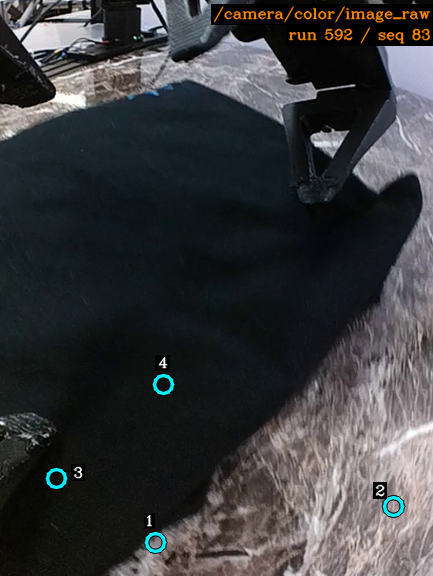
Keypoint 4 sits 4.8 inches from the camera.
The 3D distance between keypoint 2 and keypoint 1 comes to 3.3 inches.
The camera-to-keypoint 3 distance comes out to 3.8 inches.
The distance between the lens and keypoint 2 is 4.1 inches.
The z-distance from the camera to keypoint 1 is 3.8 inches.
